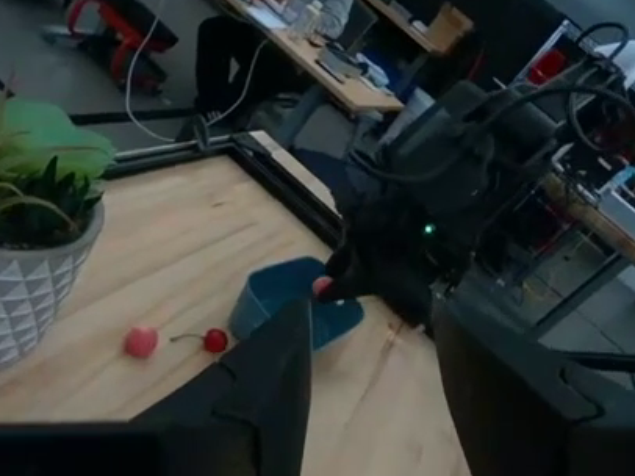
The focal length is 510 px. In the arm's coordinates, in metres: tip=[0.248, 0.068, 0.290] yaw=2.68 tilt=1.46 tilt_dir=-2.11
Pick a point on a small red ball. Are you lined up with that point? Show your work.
Small red ball: pixel (216, 337)
Going straight down, the gripper lands: below the image
Offset right in the image ≈ 0.050 m
Offset up in the image ≈ 0.311 m
Image right, in the arm's axes = (cos(yaw), sin(yaw)) = (cos(2.68), sin(2.68)) = (-0.895, 0.445)
Image up, in the arm's axes = (-sin(yaw), cos(yaw)) = (-0.445, -0.895)
Move = offset right × image right + offset up × image up = 0.050 × (-0.895, 0.445) + 0.311 × (-0.445, -0.895) = (-0.183, -0.256) m
New position = tip + move = (0.248, 0.068) + (-0.183, -0.256) = (0.065, -0.188) m
Distance to move = √((-0.183)² + (-0.256)²) = 0.315 m
Lined up (within 0.02 m)? 0.315 ≥ 0.02, so no
